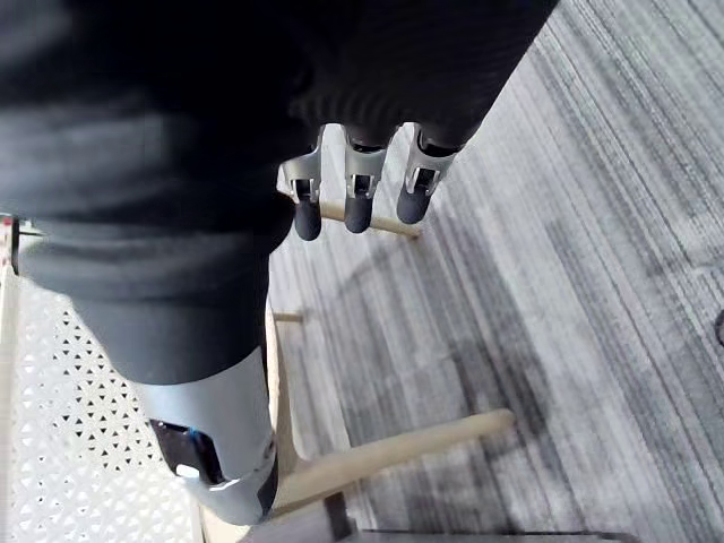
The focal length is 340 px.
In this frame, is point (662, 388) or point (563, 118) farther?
point (563, 118)

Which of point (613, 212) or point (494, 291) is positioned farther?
point (494, 291)

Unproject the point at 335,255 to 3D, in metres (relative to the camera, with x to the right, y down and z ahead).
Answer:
(-0.042, -0.077, 0.860)

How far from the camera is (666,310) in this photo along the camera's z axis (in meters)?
0.39

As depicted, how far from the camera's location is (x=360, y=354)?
774 millimetres

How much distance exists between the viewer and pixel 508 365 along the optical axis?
0.52 m

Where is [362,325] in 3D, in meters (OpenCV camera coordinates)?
(0.024, 0.090, 0.774)

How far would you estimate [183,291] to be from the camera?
0.161ft

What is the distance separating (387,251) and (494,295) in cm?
25.3

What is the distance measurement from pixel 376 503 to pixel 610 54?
85.4 centimetres

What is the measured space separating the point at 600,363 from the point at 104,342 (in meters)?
0.53

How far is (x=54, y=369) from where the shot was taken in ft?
1.07

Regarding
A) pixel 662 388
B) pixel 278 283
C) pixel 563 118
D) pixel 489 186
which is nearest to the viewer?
pixel 662 388

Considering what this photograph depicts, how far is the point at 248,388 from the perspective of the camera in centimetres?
6.5

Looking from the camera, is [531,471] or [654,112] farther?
[531,471]

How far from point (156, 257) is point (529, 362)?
54.7cm

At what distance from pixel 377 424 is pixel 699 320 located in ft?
1.80

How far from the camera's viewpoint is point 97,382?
1.117 feet

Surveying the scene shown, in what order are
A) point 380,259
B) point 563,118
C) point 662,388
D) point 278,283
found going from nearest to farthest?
point 662,388
point 563,118
point 380,259
point 278,283

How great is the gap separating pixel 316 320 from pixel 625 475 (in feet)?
2.21

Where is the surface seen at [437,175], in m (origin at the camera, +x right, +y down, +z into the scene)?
(0.035, -0.045, 0.138)

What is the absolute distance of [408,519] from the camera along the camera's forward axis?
646 millimetres

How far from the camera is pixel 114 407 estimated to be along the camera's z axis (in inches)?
13.29
